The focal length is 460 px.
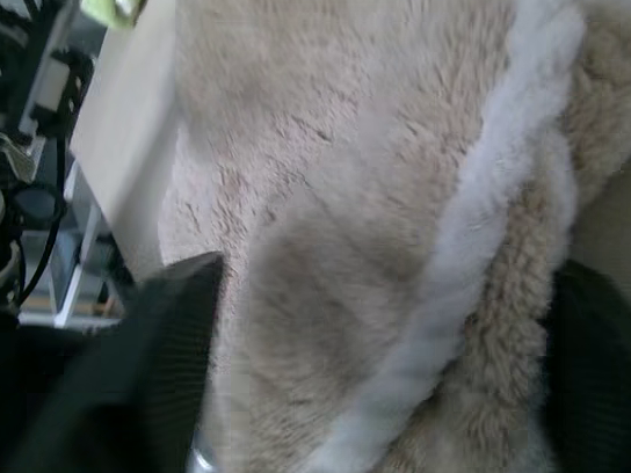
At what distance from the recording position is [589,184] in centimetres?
7.5

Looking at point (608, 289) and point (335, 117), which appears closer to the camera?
point (608, 289)

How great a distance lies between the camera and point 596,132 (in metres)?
0.074

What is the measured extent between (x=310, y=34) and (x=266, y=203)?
4.4 cm

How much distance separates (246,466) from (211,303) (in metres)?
0.036

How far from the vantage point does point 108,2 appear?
446 millimetres

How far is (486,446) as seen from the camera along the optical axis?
0.245 ft

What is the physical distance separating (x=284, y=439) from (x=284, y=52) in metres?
0.093

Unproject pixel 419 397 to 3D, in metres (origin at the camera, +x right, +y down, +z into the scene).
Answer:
(0.018, 0.027, 0.078)

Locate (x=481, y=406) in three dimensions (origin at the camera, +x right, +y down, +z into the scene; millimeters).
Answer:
(27, 28, 75)

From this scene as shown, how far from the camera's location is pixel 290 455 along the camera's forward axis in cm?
8.8

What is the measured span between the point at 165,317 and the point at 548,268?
6.1cm

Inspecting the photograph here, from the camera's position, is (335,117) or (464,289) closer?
(464,289)

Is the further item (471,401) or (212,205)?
(212,205)

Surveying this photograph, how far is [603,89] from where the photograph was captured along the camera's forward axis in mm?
74

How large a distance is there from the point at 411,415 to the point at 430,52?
0.065 metres

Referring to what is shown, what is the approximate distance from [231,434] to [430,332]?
0.049 metres

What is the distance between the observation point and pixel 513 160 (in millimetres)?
73

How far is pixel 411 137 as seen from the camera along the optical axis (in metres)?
0.084

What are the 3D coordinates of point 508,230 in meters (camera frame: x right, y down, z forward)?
(0.031, -0.001, 0.073)

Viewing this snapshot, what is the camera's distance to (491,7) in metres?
0.075
